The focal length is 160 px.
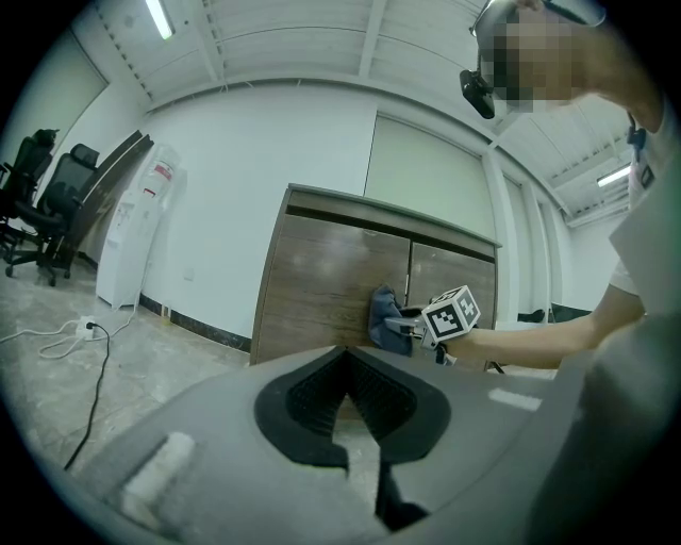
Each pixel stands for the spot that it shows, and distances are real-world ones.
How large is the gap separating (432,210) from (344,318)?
1.330 metres

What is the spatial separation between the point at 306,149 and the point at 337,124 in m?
0.434

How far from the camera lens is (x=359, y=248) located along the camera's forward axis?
41.4 centimetres

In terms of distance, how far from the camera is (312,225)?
0.408 m

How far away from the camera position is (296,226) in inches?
15.82

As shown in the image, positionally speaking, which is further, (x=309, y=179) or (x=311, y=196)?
(x=309, y=179)

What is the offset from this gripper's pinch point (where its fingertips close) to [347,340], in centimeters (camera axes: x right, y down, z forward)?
(0.8, 12.6, 26.8)

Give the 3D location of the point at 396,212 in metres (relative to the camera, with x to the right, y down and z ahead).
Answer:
(0.162, -0.164, 0.440)

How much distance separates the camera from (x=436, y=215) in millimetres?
1238

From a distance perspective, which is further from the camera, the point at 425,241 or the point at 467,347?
the point at 425,241

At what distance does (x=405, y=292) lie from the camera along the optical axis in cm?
41.1

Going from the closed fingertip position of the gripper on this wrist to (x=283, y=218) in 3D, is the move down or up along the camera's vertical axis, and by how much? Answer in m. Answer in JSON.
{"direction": "up", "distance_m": 0.185}

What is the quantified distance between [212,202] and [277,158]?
578mm

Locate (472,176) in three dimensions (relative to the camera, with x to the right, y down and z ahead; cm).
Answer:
(150.8, -105.5, 136.0)

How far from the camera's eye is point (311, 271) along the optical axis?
0.391 meters

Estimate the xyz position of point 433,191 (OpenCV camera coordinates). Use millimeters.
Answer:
(858, -717, 1273)

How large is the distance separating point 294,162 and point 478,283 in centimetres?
129.4

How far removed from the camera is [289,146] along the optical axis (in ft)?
3.401

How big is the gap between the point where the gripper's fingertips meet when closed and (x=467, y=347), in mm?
273

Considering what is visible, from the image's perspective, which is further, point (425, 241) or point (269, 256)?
point (425, 241)

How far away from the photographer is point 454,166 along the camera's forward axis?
1.352 metres

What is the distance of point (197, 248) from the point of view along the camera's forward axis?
0.862 metres

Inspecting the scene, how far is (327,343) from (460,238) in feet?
1.706

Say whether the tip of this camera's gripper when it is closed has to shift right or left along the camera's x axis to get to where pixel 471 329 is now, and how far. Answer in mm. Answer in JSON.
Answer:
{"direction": "right", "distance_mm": 239}

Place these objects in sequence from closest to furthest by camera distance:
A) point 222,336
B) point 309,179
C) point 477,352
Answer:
point 477,352 < point 222,336 < point 309,179

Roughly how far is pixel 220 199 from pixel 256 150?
1.598ft

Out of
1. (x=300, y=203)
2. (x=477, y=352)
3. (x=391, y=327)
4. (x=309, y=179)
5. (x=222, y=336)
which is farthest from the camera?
(x=309, y=179)
